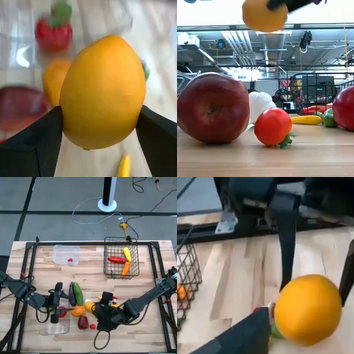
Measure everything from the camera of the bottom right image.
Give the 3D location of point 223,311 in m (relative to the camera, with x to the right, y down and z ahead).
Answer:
(-0.076, 0.085, 0.471)

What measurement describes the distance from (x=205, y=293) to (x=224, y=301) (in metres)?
0.05

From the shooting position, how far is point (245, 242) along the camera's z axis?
65.4 centimetres

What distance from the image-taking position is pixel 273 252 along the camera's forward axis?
60.0cm

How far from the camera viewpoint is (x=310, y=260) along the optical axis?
549mm

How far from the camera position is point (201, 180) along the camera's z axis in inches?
150.82

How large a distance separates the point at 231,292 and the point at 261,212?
27.9cm

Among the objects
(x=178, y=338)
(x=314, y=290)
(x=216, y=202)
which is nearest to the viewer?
(x=314, y=290)

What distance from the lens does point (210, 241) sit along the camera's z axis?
27.09 inches

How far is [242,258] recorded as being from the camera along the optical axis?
1.969 ft

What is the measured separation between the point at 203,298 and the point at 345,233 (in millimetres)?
371

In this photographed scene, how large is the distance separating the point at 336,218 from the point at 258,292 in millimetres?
293

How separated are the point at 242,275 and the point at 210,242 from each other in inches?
7.41

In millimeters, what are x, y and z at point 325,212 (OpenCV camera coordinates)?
(55, -49, 224)

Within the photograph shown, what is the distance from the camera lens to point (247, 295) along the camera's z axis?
1.623 ft

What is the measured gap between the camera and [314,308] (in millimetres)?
177

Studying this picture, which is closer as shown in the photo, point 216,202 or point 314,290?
point 314,290

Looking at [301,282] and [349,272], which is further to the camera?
[349,272]

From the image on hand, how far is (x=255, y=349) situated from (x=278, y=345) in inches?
12.61

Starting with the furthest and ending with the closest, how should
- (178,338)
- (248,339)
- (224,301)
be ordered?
(224,301) → (178,338) → (248,339)

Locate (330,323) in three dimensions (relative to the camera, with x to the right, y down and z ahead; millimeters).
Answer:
(49, 44, 182)

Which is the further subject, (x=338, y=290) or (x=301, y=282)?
(x=338, y=290)

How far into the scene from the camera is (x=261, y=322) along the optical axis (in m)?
0.09
